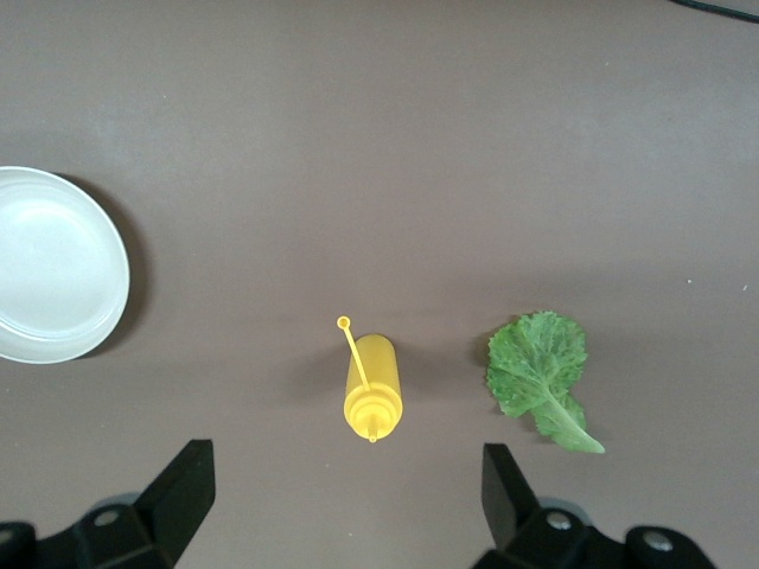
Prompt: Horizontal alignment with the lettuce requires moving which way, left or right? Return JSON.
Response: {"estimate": "right"}

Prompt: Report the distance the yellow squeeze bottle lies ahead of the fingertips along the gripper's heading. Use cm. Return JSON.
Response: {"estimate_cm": 19.2}

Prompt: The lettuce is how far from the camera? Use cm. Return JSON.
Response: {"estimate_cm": 49.3}

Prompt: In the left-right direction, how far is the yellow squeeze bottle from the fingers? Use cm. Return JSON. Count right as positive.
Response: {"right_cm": 0.5}

